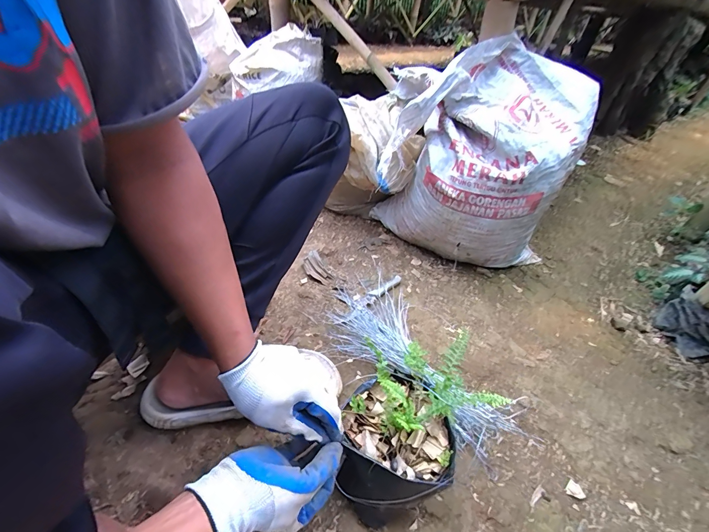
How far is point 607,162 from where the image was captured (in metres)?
1.314

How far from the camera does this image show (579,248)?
0.941 m

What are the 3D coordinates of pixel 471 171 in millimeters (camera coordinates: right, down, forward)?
(236, -191, 681)

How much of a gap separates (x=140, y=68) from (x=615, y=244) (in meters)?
1.164

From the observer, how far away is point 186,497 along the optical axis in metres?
0.304

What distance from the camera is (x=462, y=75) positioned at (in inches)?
27.08

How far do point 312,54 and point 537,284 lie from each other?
971 mm

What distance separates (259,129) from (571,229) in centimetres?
96.2

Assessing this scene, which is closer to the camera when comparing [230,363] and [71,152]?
[71,152]

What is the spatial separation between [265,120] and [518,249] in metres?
0.651

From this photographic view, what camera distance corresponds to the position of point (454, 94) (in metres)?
0.685

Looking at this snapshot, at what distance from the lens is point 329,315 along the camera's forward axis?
27.18 inches

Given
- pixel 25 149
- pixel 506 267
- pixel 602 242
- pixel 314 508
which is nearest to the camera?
pixel 25 149

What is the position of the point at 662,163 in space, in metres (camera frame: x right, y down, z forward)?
(1.263, -0.419, 1.380)

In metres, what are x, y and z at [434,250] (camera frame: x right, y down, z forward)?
(0.199, -0.038, 0.841)

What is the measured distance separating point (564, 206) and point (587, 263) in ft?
0.861

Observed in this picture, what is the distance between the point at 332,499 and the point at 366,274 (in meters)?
0.462

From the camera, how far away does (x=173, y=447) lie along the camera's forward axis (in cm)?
47.4

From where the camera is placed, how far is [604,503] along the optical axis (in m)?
0.487

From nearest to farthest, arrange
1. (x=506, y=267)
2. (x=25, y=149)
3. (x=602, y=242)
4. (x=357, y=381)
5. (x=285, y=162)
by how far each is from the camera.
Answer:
(x=25, y=149) → (x=285, y=162) → (x=357, y=381) → (x=506, y=267) → (x=602, y=242)

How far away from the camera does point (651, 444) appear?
555 millimetres

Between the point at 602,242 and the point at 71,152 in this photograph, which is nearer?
the point at 71,152
